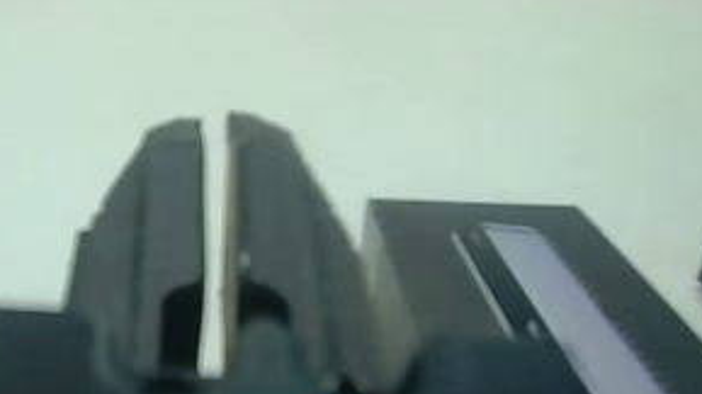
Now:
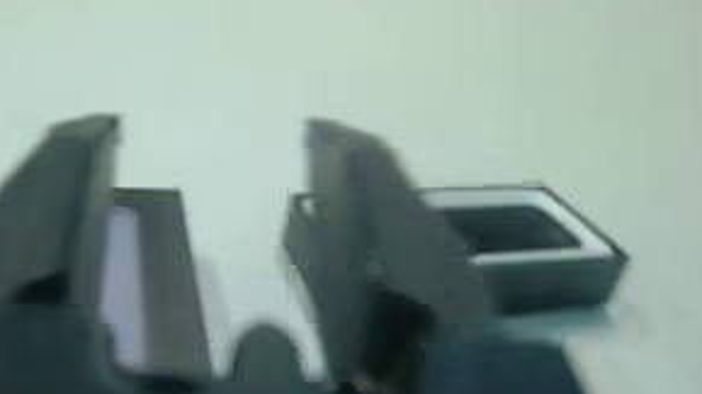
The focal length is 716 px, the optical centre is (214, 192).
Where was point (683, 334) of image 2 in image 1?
out of view
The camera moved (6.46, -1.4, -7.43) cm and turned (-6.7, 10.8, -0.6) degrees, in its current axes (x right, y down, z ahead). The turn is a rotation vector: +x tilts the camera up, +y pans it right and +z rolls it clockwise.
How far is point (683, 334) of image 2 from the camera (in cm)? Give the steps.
Match in image 1: out of view, so can't triangulate
Estimated depth ≈ 23.7 cm
